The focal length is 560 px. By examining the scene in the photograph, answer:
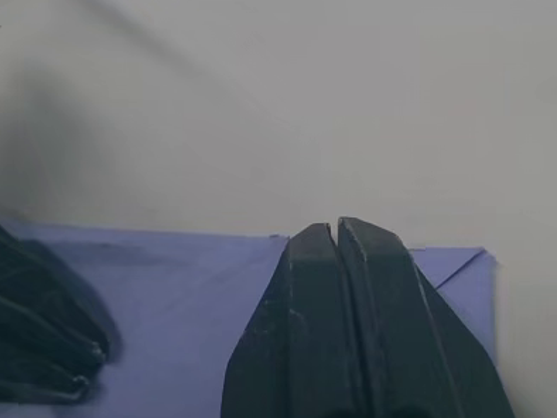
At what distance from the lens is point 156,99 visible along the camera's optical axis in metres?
0.140

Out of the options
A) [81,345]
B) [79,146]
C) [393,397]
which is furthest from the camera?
[79,146]

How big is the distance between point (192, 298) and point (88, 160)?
45mm

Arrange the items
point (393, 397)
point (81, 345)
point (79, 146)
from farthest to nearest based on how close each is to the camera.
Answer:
point (79, 146)
point (81, 345)
point (393, 397)

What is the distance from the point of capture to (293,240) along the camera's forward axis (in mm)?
84

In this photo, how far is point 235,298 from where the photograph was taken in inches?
4.16

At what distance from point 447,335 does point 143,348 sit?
0.188 ft

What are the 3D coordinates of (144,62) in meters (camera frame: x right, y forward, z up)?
(-0.036, 0.149, 0.040)

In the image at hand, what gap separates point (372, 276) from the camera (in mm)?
71

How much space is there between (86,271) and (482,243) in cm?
7.8

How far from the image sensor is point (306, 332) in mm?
64

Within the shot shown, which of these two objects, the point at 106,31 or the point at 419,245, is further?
the point at 106,31

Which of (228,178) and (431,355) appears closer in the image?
(431,355)

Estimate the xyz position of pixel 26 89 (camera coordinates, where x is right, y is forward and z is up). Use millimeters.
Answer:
(-67, 145, 32)

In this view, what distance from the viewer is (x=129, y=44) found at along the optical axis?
6.03 inches

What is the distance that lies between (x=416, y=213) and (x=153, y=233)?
0.054 m

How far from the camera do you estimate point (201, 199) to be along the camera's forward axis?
11.7cm

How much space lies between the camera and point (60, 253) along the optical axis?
112 millimetres

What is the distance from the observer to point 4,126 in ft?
0.452

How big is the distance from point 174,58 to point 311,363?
0.357 feet

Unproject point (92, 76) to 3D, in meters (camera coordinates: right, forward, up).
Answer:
(-0.050, 0.147, 0.035)
